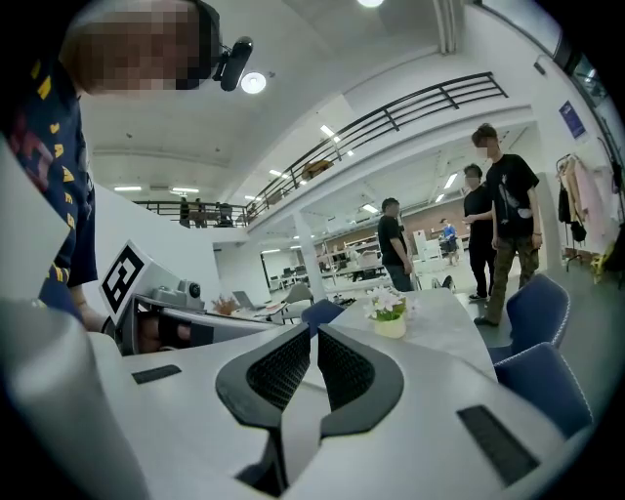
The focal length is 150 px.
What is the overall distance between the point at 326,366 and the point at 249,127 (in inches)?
193.40

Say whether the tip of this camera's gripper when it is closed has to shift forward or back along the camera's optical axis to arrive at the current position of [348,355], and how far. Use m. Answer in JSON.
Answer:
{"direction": "back", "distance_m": 0.035}

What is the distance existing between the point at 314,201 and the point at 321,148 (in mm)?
1341

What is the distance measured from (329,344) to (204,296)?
9.860ft

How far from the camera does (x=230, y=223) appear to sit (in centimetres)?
456.1

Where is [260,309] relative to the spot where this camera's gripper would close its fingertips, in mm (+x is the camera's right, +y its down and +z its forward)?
(-537, 513, 1315)

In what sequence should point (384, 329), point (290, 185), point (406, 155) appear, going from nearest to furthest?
1. point (384, 329)
2. point (406, 155)
3. point (290, 185)

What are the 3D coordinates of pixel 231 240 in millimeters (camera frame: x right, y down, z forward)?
(-2529, -419, 4253)

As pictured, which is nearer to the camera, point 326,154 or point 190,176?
point 326,154

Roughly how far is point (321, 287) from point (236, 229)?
131.21 inches

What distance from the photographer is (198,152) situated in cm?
334.0

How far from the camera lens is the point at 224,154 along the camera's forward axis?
12.516 feet

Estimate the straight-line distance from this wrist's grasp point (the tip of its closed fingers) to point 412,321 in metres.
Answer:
0.683

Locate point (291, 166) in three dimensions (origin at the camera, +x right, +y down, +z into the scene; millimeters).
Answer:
(-568, -2311, 3531)

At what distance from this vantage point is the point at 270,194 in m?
4.297

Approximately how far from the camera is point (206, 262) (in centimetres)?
243.4

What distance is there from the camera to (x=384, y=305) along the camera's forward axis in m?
0.484

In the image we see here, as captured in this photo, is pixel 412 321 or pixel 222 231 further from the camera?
pixel 222 231

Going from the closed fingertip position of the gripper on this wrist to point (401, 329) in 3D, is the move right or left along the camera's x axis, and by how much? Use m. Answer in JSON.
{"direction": "right", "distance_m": 0.345}

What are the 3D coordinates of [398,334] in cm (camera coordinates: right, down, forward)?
(32.5, 30.4, 47.3)

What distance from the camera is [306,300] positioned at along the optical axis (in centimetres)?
226.5

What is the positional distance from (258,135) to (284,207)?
2343 millimetres

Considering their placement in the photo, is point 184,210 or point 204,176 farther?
point 204,176

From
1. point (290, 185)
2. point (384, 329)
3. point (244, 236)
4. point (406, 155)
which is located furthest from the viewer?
point (244, 236)

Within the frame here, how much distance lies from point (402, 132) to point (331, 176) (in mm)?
1518

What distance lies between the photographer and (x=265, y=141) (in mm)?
3562

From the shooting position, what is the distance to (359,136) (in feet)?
7.922
